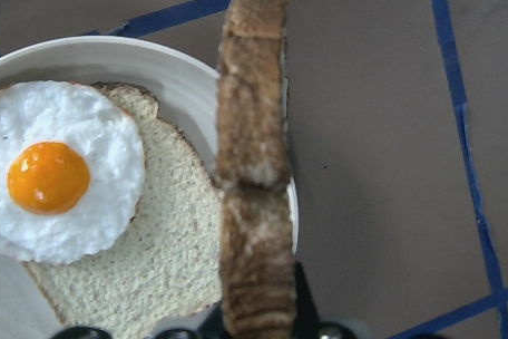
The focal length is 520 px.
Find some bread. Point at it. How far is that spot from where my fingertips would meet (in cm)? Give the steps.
Where the fingertips would meet: pixel (265, 297), depth ~ 16.0 cm
Bread: pixel (254, 173), depth ~ 11.4 cm
Ahead = object depth - fingertip depth = 11.4 - 16.0 = -4.6 cm
Right of the fingertips ~ -0.5 cm
Down from the fingertips ~ -4.5 cm
Total distance = sqrt(ahead**2 + right**2 + down**2) = sqrt((-4.6)**2 + (-0.5)**2 + (-4.5)**2) = 6.5 cm
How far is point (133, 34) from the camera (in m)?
0.27
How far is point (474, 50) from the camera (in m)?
0.31
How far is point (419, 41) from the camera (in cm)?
30.0
